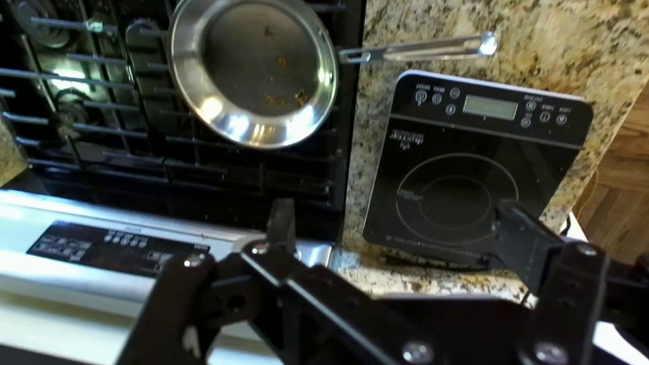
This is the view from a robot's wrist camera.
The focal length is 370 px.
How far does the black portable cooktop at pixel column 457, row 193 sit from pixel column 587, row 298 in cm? Approximately 58.3 centimeters.
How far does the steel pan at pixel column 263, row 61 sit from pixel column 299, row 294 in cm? Approximately 57.2 centimeters.
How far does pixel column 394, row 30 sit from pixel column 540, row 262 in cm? Approximately 51.7 centimeters.
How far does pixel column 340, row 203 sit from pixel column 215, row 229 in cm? Approximately 25.5 centimeters.
